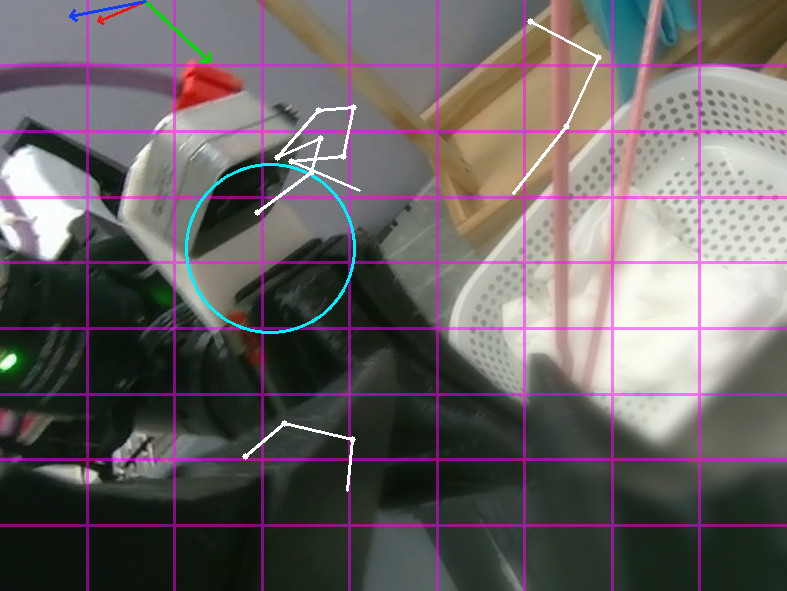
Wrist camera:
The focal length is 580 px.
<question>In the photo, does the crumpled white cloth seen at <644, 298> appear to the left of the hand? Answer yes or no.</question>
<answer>no</answer>
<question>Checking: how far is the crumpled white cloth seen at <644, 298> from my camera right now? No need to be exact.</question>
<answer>48 cm</answer>
